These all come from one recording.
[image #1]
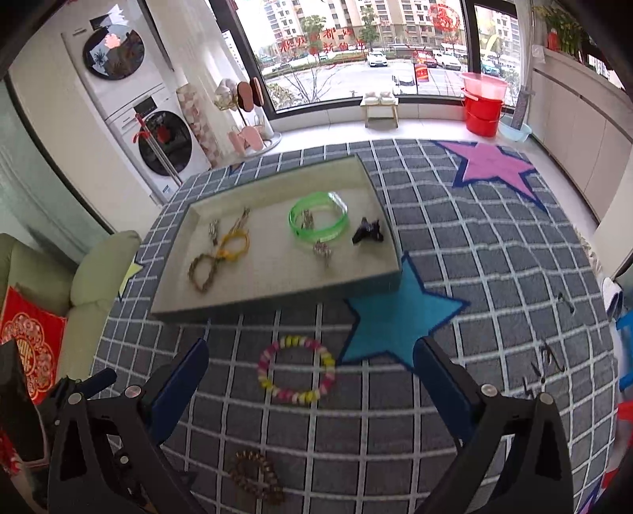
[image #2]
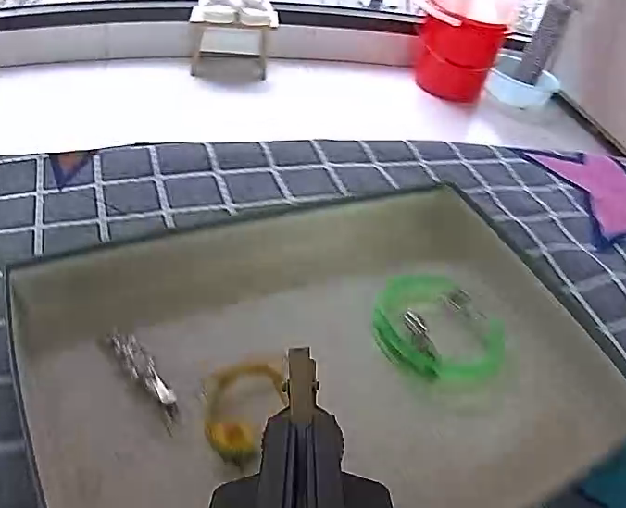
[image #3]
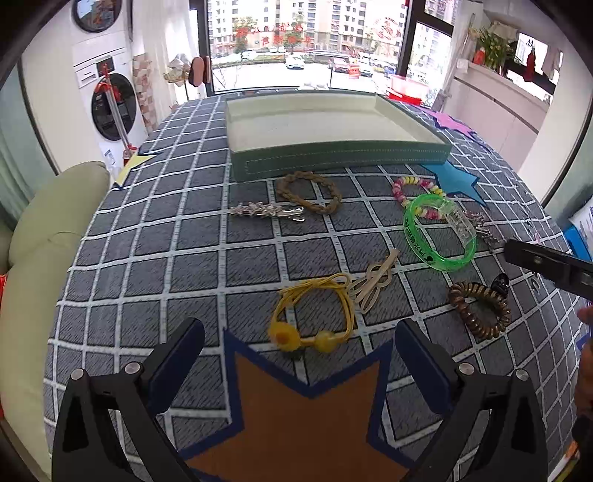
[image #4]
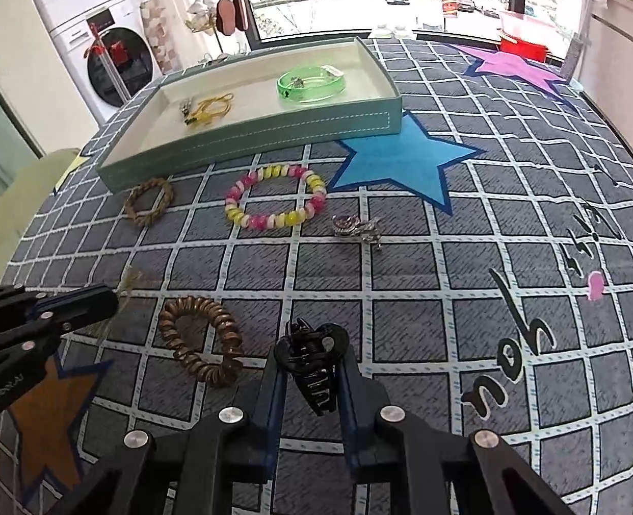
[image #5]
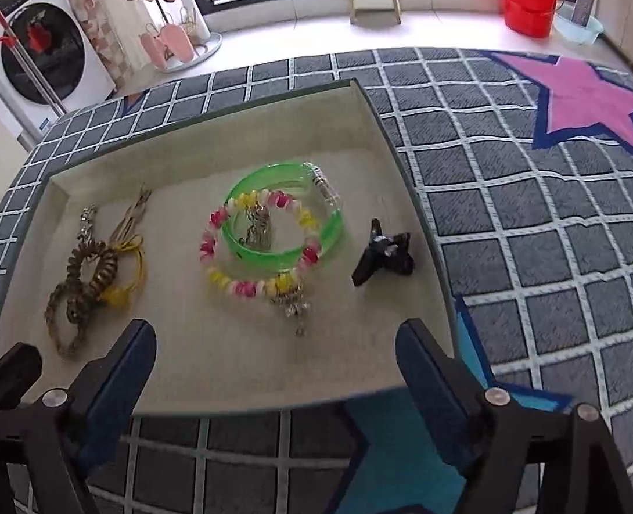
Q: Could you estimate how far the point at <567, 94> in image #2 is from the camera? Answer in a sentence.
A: The depth of the point at <567, 94> in image #2 is 2072 mm.
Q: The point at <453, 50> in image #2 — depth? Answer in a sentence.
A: From the lens, the point at <453, 50> in image #2 is about 1905 mm away.
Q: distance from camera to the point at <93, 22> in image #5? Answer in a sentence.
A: Relative to the camera, the point at <93, 22> in image #5 sits at a depth of 1215 mm.
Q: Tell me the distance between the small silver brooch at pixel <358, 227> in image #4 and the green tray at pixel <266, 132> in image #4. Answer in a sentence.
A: The estimated distance from the green tray at pixel <266, 132> in image #4 to the small silver brooch at pixel <358, 227> in image #4 is 122 mm.
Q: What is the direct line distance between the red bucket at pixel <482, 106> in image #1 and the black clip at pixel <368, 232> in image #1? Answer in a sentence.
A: Measured point to point, the red bucket at pixel <482, 106> in image #1 and the black clip at pixel <368, 232> in image #1 are 1731 mm apart.
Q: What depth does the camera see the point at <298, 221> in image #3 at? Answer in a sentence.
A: Relative to the camera, the point at <298, 221> in image #3 sits at a depth of 190 mm.
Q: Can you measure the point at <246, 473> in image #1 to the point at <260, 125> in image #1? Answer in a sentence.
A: distance from the point at <246, 473> in image #1 to the point at <260, 125> in image #1 is roughly 2081 mm
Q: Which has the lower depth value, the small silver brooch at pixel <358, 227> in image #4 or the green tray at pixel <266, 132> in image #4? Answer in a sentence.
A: For the small silver brooch at pixel <358, 227> in image #4 versus the green tray at pixel <266, 132> in image #4, closer to the camera is the small silver brooch.
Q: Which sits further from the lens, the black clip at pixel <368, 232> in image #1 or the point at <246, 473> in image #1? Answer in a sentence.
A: Comparing the point at <246, 473> in image #1 with the black clip at pixel <368, 232> in image #1, the object at greater depth is the black clip at pixel <368, 232> in image #1.
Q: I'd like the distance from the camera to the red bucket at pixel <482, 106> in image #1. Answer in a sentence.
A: The camera sees the red bucket at pixel <482, 106> in image #1 at a depth of 1049 mm.
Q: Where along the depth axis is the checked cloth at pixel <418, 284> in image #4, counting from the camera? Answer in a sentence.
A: The distance between the lens and the checked cloth at pixel <418, 284> in image #4 is 166 mm.
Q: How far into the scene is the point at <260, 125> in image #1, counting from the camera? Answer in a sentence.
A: The scene depth at the point at <260, 125> in image #1 is 1696 mm.
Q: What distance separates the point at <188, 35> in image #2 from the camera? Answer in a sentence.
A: The camera sees the point at <188, 35> in image #2 at a depth of 1925 mm.
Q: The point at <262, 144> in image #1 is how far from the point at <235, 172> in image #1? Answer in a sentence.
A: The estimated distance from the point at <262, 144> in image #1 to the point at <235, 172> in image #1 is 1477 mm.
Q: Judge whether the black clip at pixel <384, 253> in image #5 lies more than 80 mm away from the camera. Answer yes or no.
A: Yes.
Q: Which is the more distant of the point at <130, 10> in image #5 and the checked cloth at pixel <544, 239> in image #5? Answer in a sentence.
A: Looking at the point at <130, 10> in image #5 and the checked cloth at pixel <544, 239> in image #5, the one further back is the point at <130, 10> in image #5.
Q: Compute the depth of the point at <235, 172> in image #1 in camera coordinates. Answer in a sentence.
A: Along the camera's viewing axis, the point at <235, 172> in image #1 is 457 mm out.
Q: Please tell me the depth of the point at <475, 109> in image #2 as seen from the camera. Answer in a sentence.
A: The z-distance from the camera to the point at <475, 109> in image #2 is 2011 mm.
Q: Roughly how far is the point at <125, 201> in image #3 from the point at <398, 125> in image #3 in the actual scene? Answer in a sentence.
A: Between the point at <125, 201> in image #3 and the point at <398, 125> in image #3, the distance is 431 mm.
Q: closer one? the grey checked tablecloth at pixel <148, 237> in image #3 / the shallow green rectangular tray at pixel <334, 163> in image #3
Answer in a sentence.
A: In the depth comparison of the grey checked tablecloth at pixel <148, 237> in image #3 and the shallow green rectangular tray at pixel <334, 163> in image #3, the closer one is the grey checked tablecloth.
